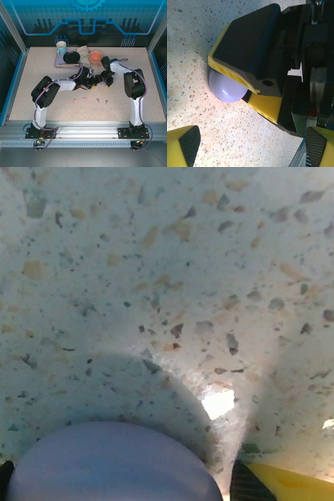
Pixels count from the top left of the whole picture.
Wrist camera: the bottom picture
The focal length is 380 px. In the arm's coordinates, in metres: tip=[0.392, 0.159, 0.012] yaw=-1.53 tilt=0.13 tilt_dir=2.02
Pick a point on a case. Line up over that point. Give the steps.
Case: at (112, 479)
Where the gripper would land: (123, 482)
Offset right in the image ≈ 0.000 m
Offset up in the image ≈ 0.015 m
Image right, in the arm's axes = (cos(yaw), sin(yaw)) = (cos(-1.53), sin(-1.53)) = (0.041, -0.999)
Image up, in the arm's axes = (-sin(yaw), cos(yaw)) = (0.999, 0.041)
Move = offset right × image right + offset up × image up = 0.000 × (0.041, -0.999) + 0.015 × (0.999, 0.041) = (0.015, 0.001) m
New position = tip + move = (0.392, 0.159) + (0.015, 0.001) = (0.407, 0.160) m
Length of the move = √(0.015² + 0.001²) = 0.015 m
Lined up before moving (within 0.02 m)? 0.015 < 0.02, so yes
